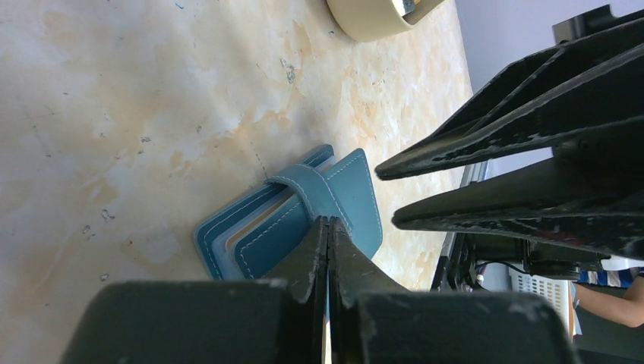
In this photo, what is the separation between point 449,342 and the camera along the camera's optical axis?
3.0cm

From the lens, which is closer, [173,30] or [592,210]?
[592,210]

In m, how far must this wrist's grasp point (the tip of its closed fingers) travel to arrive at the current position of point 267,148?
0.048

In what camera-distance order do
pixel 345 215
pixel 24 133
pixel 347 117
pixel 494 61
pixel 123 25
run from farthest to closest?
1. pixel 494 61
2. pixel 347 117
3. pixel 345 215
4. pixel 123 25
5. pixel 24 133

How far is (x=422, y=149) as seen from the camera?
12.3 centimetres

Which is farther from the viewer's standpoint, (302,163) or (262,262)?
(302,163)

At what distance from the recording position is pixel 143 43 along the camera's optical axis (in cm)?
11.5

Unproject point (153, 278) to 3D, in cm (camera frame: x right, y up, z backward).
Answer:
(-6.0, -3.4, -11.4)

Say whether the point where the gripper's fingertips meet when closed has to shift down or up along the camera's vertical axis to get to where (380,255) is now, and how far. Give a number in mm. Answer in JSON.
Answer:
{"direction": "down", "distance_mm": 38}

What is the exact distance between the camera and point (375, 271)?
85mm

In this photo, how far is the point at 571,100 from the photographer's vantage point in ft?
0.293

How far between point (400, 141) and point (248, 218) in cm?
19.9

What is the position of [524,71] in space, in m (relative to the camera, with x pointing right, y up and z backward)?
(0.081, 0.046, -0.134)

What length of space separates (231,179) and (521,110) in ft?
0.368

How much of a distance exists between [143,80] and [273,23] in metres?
0.081

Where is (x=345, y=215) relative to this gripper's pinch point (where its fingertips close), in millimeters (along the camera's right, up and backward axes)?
(9, 2, -20)

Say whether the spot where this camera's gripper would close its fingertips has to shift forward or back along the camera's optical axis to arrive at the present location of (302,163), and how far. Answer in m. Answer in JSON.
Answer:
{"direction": "forward", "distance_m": 0.023}

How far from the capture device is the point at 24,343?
86 mm

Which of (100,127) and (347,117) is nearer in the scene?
(100,127)

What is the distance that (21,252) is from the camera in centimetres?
8.6

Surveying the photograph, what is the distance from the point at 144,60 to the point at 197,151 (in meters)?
0.037

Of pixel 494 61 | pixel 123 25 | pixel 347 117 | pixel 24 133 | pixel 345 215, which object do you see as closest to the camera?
pixel 24 133

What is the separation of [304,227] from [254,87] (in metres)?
0.070

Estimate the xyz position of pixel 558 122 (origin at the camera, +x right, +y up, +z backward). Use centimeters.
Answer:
(6.6, 1.7, -9.3)

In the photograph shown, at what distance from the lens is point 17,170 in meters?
0.086

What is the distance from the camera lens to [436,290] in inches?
14.20

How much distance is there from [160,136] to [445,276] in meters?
0.351
